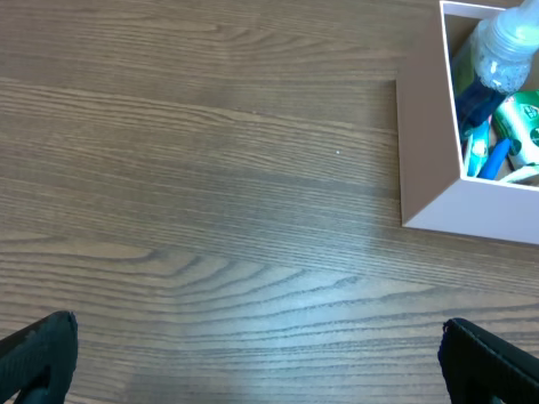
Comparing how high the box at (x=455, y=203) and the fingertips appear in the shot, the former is higher.
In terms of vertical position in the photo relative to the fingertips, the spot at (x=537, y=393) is further down.
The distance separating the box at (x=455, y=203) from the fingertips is 10 inches.
